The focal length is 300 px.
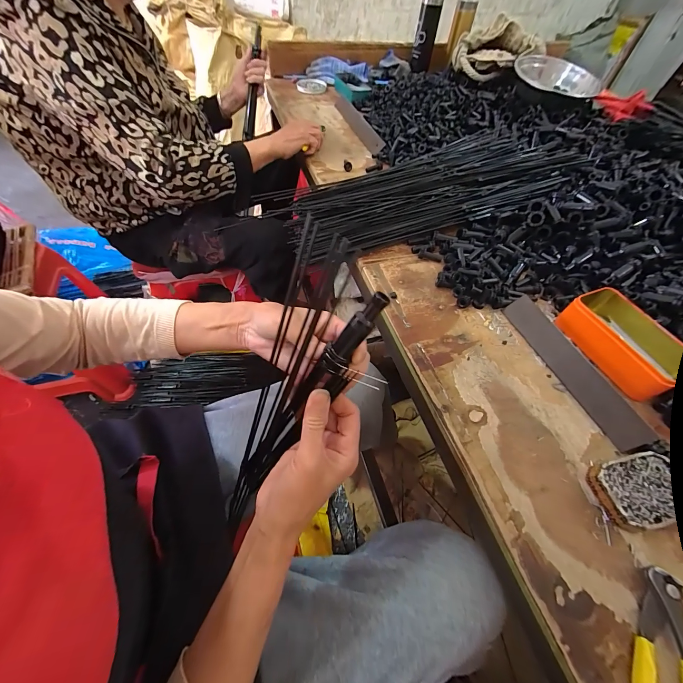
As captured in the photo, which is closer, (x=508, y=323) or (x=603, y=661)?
(x=603, y=661)

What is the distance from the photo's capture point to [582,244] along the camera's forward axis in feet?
1.594

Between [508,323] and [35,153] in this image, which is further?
[35,153]

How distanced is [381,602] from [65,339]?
0.425 m

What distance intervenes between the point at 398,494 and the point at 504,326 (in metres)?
0.723

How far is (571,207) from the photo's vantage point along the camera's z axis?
20.18 inches

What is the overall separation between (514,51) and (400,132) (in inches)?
19.83

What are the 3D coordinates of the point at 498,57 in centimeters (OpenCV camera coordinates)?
(43.9, -79.6, 84.7)

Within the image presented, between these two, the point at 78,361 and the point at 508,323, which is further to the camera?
the point at 508,323

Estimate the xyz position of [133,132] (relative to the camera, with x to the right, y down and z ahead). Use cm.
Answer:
(-34.2, -34.4, 49.7)

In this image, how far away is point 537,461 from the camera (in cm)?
32.9

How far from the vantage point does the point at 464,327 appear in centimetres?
43.1

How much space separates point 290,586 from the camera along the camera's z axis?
0.338 meters

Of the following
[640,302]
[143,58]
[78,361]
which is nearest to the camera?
[78,361]

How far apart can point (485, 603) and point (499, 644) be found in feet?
2.300

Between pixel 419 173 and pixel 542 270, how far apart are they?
0.967ft

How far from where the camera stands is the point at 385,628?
0.288 m

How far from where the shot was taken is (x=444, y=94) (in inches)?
31.69

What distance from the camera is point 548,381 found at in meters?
0.386

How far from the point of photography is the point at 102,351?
0.352m

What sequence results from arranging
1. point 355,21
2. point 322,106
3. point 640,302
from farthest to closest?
point 355,21 → point 322,106 → point 640,302

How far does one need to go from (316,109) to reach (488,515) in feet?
3.249

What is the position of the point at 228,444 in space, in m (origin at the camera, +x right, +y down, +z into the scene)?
(-0.155, 0.142, 0.417)
